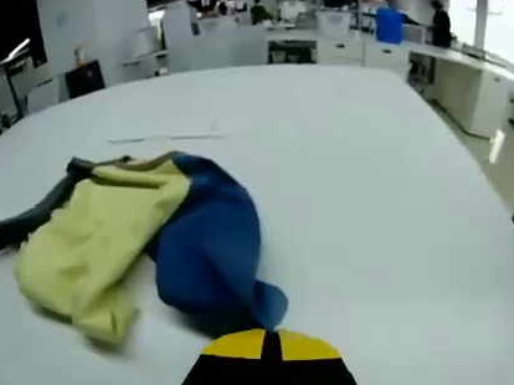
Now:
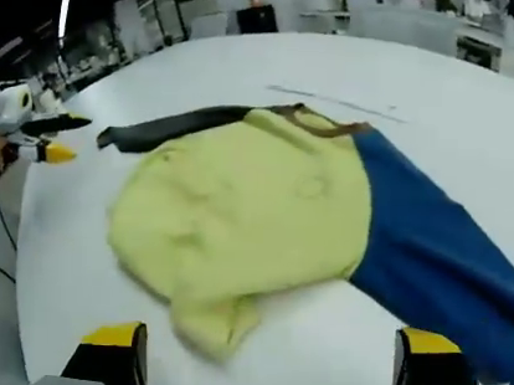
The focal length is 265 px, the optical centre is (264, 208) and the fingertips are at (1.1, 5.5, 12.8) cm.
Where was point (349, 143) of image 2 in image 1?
[173, 168]
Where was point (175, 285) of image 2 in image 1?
[72, 303]
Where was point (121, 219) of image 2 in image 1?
[27, 273]
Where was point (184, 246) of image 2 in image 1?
[79, 277]
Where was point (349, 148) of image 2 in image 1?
[175, 171]
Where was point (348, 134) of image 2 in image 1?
[167, 162]
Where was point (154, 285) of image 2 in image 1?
[65, 309]
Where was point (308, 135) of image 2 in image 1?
[142, 173]
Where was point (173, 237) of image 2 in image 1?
[68, 272]
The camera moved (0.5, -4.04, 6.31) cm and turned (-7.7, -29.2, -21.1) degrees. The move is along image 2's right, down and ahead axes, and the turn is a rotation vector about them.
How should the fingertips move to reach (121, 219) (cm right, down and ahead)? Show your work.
Match in image 1: (27, 273)
Lens distortion: too large to triangulate
Depth ≈ 22.3 cm
Right of the camera ≈ -13.5 cm
Down from the camera ≈ 1.0 cm
From the fingertips = (right, down, depth) − fingertips = (-13.5, 1.0, 22.3) − (1.1, 5.5, 12.8) = (-14.6, -4.5, 9.5) cm
Would closing now pinch that exact spot? no
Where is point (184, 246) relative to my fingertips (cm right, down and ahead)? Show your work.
Match in image 1: (79, 277)
Lens distortion: too large to triangulate
Depth ≈ 21.3 cm
Right of the camera ≈ -6.7 cm
Down from the camera ≈ 3.2 cm
From the fingertips = (right, down, depth) − fingertips = (-6.7, 3.2, 21.3) − (1.1, 5.5, 12.8) = (-7.8, -2.3, 8.5) cm
Would closing now pinch that exact spot? no
